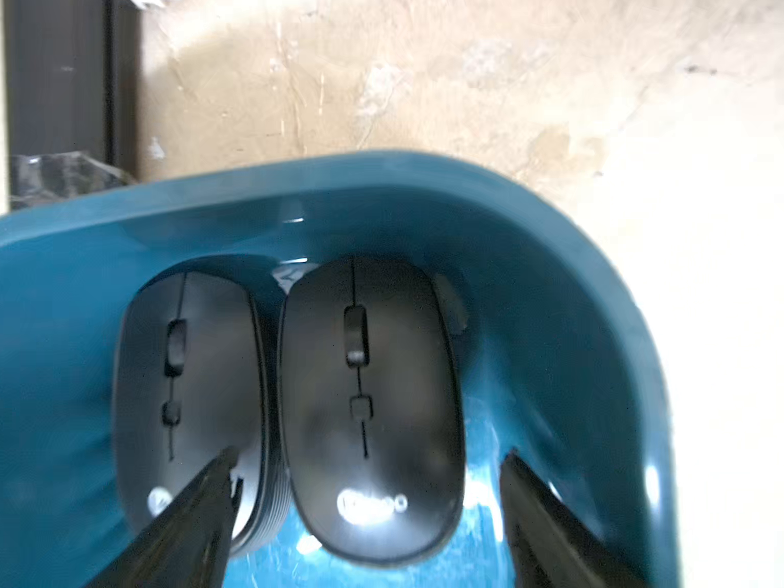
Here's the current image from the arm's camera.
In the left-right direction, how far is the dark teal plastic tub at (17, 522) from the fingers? Roughly 9.9 cm left.
